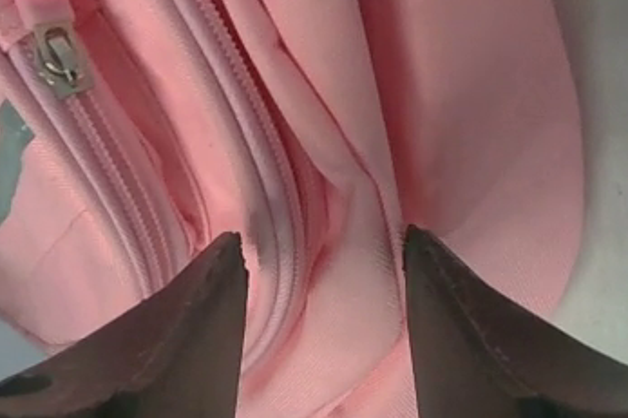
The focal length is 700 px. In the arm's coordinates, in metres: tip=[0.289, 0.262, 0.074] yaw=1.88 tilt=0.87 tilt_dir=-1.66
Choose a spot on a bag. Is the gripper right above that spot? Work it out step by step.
Bag: pixel (456, 42)
Spot straight below the gripper: (322, 238)
Offset right in the picture ≈ 0.008 m
Offset up in the picture ≈ 0.039 m
Picture right, in the arm's axes = (cos(yaw), sin(yaw)) = (cos(1.88), sin(1.88)) = (-0.304, 0.953)
Picture up, in the arm's axes = (-sin(yaw), cos(yaw)) = (-0.953, -0.304)
Move = offset right × picture right + offset up × picture up = 0.008 × (-0.304, 0.953) + 0.039 × (-0.953, -0.304) = (-0.040, -0.004) m
Goal = tip + move = (0.289, 0.262) + (-0.040, -0.004) = (0.249, 0.258) m
Distance to move = √((-0.040)² + (-0.004)²) = 0.040 m
Lined up (within 0.02 m)? 0.040 ≥ 0.02, so no
